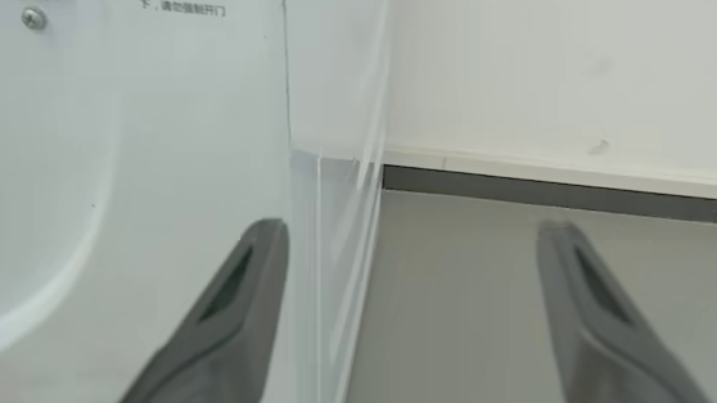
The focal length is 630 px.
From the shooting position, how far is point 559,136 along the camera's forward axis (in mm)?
902

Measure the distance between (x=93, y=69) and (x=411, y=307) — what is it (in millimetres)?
581

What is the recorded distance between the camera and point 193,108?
24.7 centimetres

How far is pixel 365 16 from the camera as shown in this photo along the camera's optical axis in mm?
464

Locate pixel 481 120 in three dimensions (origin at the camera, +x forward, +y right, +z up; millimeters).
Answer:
(912, 178, 119)

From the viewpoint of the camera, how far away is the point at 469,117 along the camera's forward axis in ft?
2.999

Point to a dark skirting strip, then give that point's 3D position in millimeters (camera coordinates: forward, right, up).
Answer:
(610, 197), at (931, 379, 7)

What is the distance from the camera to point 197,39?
0.230 meters

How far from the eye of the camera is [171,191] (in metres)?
0.273

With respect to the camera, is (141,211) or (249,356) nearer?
(249,356)

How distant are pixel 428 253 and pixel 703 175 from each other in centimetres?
42.1

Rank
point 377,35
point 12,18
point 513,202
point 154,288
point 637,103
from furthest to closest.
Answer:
point 513,202, point 637,103, point 377,35, point 154,288, point 12,18

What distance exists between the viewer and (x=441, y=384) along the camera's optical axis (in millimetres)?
688

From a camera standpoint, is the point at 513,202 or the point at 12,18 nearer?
the point at 12,18

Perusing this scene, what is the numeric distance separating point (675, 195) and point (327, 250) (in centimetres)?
71.2

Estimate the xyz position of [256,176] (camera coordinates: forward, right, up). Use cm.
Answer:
(26.3, -4.1, 1.0)

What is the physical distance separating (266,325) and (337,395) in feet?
1.631

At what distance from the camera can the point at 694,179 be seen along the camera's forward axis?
2.915 feet
